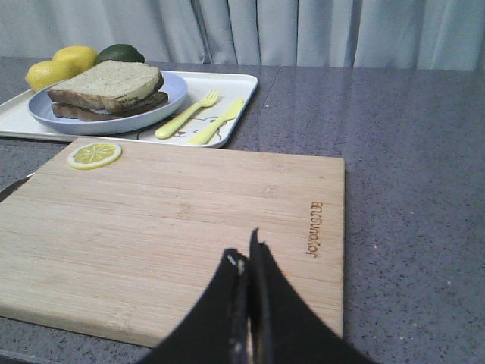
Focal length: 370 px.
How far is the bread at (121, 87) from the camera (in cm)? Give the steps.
Actual span ≈ 14.1 cm
Opposite edges: (59, 82), (158, 90)
Span in the image = √((158 − 59)² + (90 − 82)²) = 99 px
Distance from the camera = focal length × actual span / span in the image = 370 × 14.1 / 99 = 52.7 cm
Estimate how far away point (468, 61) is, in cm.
66.7
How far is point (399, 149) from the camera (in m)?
0.452
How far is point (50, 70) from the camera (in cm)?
61.7
